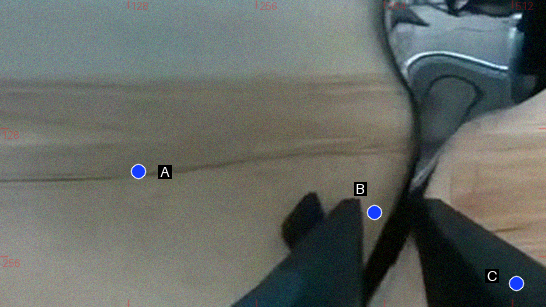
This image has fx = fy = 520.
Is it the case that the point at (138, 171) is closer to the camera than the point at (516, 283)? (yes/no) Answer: No.
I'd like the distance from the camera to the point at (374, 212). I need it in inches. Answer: Looks like 4.0 inches.
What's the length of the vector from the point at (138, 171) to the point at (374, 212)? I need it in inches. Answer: 1.8 inches or so.
